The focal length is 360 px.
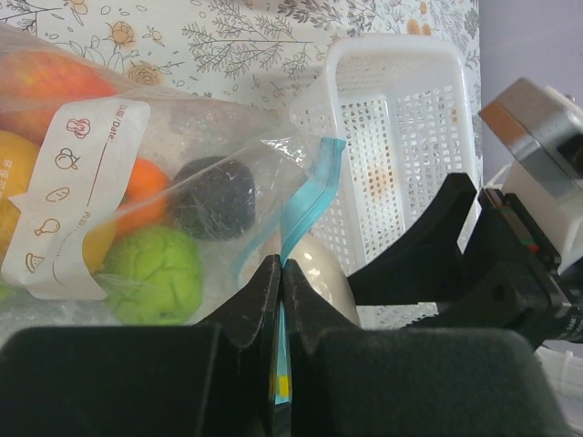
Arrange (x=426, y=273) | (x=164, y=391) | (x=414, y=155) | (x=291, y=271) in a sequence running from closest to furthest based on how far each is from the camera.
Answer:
(x=164, y=391) < (x=291, y=271) < (x=426, y=273) < (x=414, y=155)

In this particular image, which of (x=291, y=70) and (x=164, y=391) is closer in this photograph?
(x=164, y=391)

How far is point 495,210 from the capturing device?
17.5cm

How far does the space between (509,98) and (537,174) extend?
35 millimetres

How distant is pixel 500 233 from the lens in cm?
16.9

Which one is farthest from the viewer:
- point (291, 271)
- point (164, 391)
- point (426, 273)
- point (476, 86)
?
point (476, 86)

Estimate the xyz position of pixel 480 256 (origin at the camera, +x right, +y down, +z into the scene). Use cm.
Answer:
(10.4, 1.8, 18.8)

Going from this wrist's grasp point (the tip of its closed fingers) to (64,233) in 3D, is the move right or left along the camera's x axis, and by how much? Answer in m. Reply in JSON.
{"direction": "left", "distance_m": 0.118}

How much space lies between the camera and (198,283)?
0.772 feet

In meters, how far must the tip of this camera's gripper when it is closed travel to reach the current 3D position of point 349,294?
0.093

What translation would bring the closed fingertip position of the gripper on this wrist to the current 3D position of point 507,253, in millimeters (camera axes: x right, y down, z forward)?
(105, -3, 14)

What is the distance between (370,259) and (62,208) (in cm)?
40.3

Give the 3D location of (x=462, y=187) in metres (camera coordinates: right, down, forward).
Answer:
(0.096, -0.019, 0.191)

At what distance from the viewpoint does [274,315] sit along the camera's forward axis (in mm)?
90

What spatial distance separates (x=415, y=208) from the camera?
54.1cm

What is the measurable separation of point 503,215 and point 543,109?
5.6cm

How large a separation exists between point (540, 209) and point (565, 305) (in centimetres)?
4.6

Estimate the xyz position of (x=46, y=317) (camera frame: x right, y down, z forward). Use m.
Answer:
(-0.179, 0.072, 0.265)

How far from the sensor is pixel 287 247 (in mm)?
148

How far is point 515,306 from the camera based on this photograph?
0.450 feet

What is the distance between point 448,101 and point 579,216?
37.5 centimetres

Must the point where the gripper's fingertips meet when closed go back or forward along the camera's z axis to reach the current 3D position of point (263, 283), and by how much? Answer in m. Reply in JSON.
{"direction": "back", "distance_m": 0.040}

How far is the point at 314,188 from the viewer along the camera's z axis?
163 mm

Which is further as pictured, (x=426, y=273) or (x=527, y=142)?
(x=426, y=273)

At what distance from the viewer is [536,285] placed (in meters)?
0.141

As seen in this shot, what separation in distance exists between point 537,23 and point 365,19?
429 millimetres

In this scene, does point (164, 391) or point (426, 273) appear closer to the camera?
point (164, 391)
